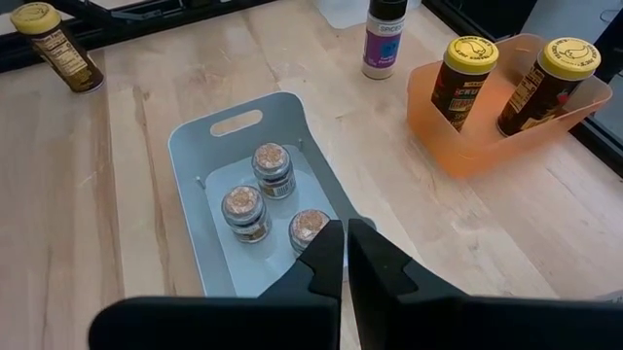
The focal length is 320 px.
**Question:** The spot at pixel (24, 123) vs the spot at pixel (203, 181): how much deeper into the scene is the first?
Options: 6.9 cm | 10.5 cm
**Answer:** 6.9 cm

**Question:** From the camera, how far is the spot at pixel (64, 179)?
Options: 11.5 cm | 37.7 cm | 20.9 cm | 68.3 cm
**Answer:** 37.7 cm

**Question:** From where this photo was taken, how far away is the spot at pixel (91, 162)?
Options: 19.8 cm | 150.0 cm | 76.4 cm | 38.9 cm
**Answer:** 38.9 cm

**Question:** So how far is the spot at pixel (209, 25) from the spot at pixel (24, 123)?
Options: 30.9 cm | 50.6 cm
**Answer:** 30.9 cm

